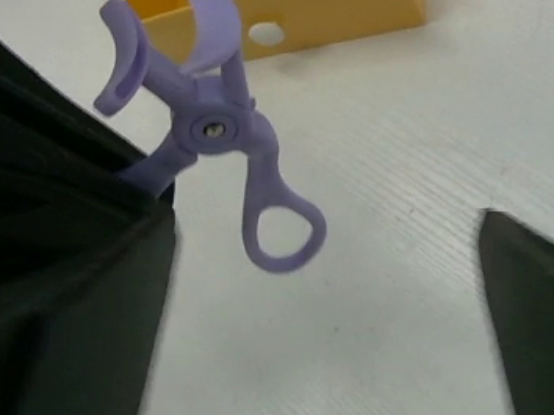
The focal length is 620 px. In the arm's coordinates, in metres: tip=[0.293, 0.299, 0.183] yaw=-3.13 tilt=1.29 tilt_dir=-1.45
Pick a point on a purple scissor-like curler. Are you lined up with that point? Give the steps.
Purple scissor-like curler: at (215, 116)
Where the gripper would land if lowered vertically: (456, 317)
Offset right in the image ≈ -0.014 m
Offset up in the image ≈ 0.017 m
Image right, in the arm's axes = (cos(yaw), sin(yaw)) = (cos(-3.13), sin(-3.13)) = (-1.000, -0.012)
Image up, in the arm's axes = (-sin(yaw), cos(yaw)) = (0.012, -1.000)
Move = offset right · image right + offset up · image up = -0.014 · (-1.000, -0.012) + 0.017 · (0.012, -1.000) = (0.014, -0.017) m
Target = tip + move = (0.293, 0.299) + (0.014, -0.017) = (0.307, 0.282) m
Length of the move = √(0.014² + (-0.017)²) = 0.022 m
Lined up (within 0.02 m)? 0.022 ≥ 0.02, so no
